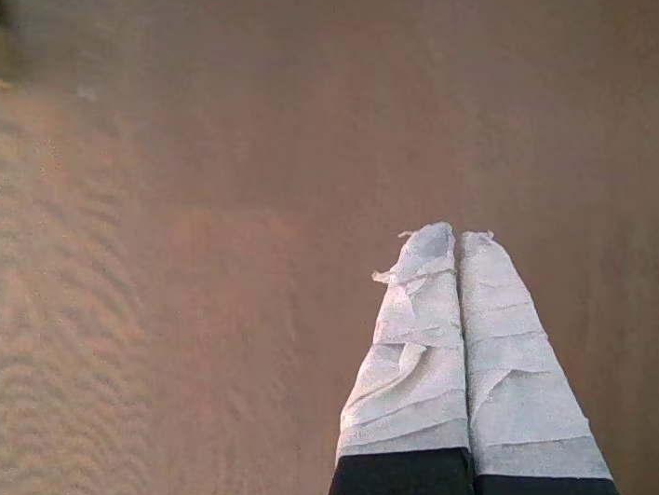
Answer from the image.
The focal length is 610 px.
Judge whether point (633, 202) lies more than 300 millimeters away from the camera. True or false? Answer: True.
Range to point (262, 20)? Answer: About 548 millimeters.
Straight-line distance, point (262, 20) to point (435, 5)? Answer: About 154 millimeters.
how far away is point (139, 321) from the camera in this shot Answer: About 558 millimeters.
Camera distance of point (459, 138)? Answer: About 548 millimeters.
What's the depth to point (435, 5)? Answer: About 545 millimeters.
I'd like to know the distance between point (597, 199) and point (633, 202). Answer: About 36 millimeters.
